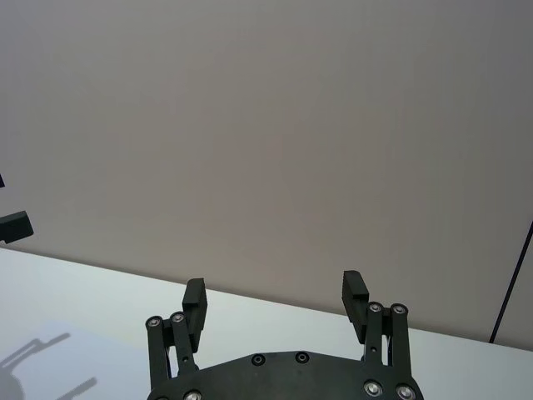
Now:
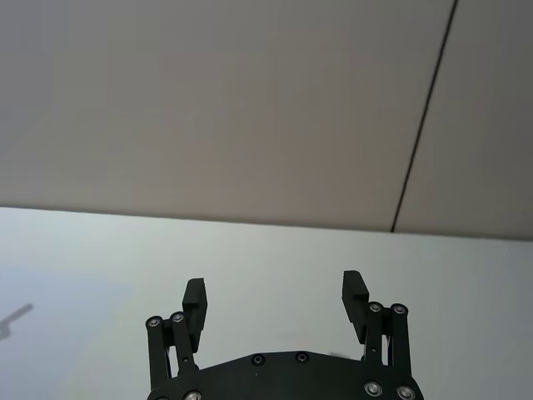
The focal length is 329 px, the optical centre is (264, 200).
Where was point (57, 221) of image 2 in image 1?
[129, 285]
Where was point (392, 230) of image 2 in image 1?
[491, 339]
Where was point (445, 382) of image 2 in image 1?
out of view
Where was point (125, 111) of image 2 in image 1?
[208, 187]
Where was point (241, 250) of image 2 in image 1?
[311, 343]
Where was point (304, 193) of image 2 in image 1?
[385, 285]
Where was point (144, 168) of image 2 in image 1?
[218, 242]
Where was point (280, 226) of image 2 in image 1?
hidden
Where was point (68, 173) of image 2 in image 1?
[146, 240]
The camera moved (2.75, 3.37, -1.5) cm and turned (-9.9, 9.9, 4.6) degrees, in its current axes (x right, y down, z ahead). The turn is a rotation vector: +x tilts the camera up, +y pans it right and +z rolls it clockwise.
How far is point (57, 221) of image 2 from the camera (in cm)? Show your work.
In image 1: (129, 285)
Lens distortion: small
Corrected for the turn = (129, 285) rotated by (9.9, -9.9, -4.6) degrees = (68, 245)
Shift in y = 245 − 221 = 24 px
Pixels from centre = 245 − 200 = 45 px
Depth = (focal length × move down − pixels from centre × move ahead) / shift = (329 × 3.37 − 45 × (-1.5)) / 24 = (1108.73 − (-67.5)) / 24 = 1176.23 / 24 = 49.0 cm
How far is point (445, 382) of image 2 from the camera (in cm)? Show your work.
In image 1: out of view, so can't triangulate
Depth ≈ 29.8 cm
